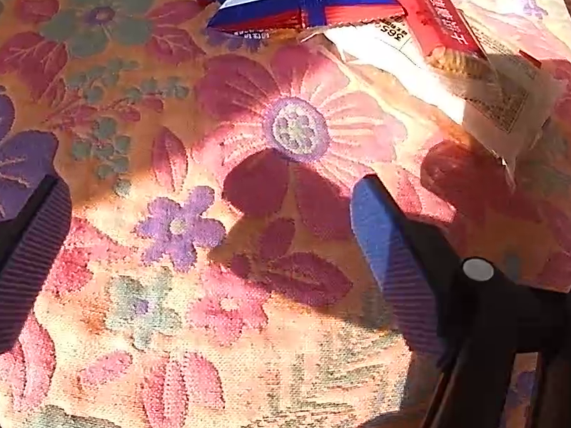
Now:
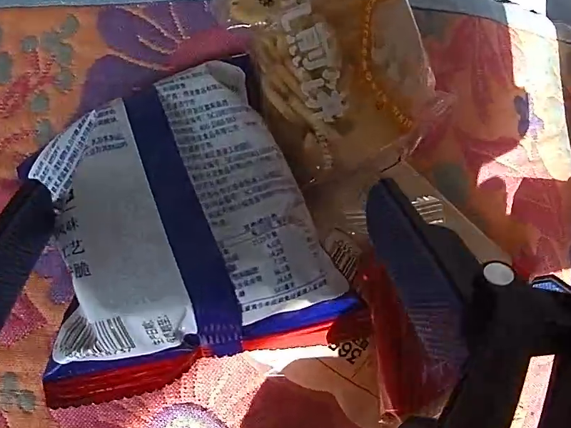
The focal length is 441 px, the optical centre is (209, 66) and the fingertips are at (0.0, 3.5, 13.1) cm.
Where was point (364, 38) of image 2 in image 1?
out of view
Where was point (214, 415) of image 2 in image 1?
[314, 108]
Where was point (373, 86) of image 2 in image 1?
out of view
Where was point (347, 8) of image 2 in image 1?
out of view
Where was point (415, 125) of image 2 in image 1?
out of view
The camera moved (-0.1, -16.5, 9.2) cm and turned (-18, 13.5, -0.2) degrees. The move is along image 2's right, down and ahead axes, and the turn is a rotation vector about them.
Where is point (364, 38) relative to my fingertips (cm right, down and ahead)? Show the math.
In image 1: out of view, so can't triangulate
Depth by eye ~ 13.4 cm
Right of the camera ~ 4.9 cm
Down from the camera ~ -0.9 cm
From the fingertips = (right, down, depth) - fingertips = (4.9, -0.9, 13.4) - (0.0, 3.5, 13.1) = (4.9, -4.4, 0.3) cm
Between the fingers? no
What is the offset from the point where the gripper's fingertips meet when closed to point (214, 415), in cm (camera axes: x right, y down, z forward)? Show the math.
In image 1: (314, 108)
Lens distortion: too large to triangulate
Depth by eye ~ 11.6 cm
Right of the camera ~ 0.2 cm
Down from the camera ~ 11.9 cm
From the fingertips = (right, down, depth) - fingertips = (0.2, 11.9, 11.6) - (0.0, 3.5, 13.1) = (0.2, 8.4, -1.5) cm
Between the fingers? no
